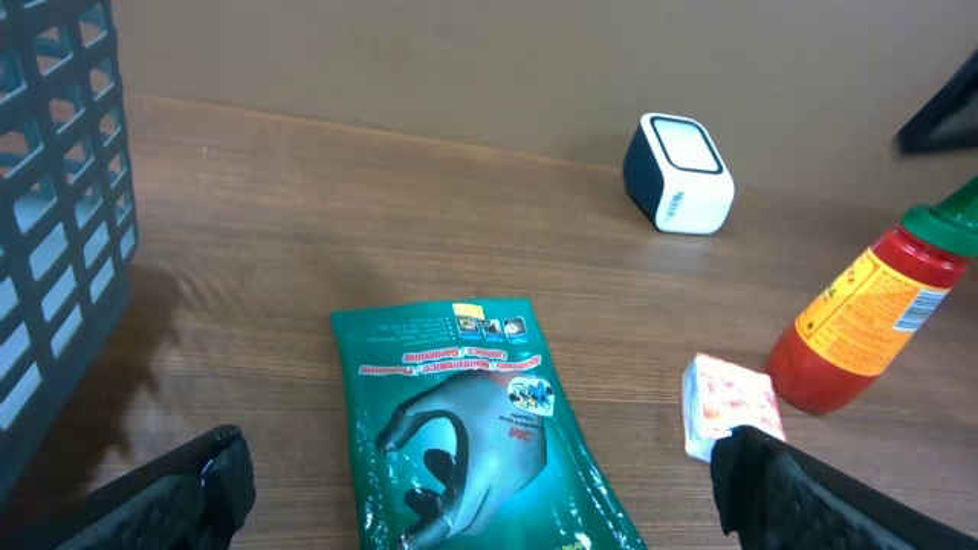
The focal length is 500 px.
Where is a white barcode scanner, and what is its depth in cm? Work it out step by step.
Pixel: (677, 176)
Edges: (624, 173), (728, 173)
Span in pixels = 728 - 624 = 104 px
Real span ~ 11.0 cm
Distance from the camera = focal length * real span / span in pixels = 500 * 11.0 / 104 = 52.9 cm
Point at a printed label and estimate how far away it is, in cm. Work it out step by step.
Pixel: (858, 326)
Edges: (827, 359), (899, 272)
Span in pixels = sqrt((899 - 827)**2 + (359 - 272)**2) = 113 px
Real span ~ 6.9 cm
Distance from the camera = focal length * real span / span in pixels = 500 * 6.9 / 113 = 30.5 cm
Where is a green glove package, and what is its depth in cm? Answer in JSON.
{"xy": [477, 475], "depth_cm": 24.4}
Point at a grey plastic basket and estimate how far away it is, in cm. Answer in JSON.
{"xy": [69, 236], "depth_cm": 21.3}
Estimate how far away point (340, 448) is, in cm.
26.1
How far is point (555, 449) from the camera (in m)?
0.268
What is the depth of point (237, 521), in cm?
9.1
